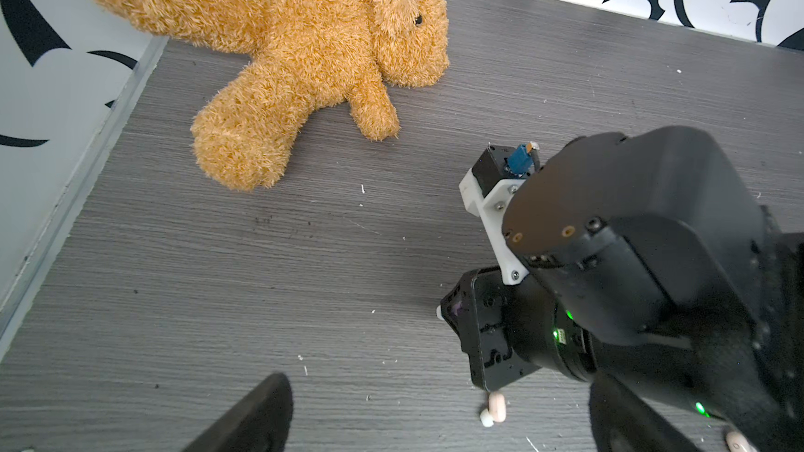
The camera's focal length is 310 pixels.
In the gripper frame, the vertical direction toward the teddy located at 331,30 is up.
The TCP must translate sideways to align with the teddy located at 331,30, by 101 mm to the left.
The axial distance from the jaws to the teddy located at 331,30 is 291 mm.
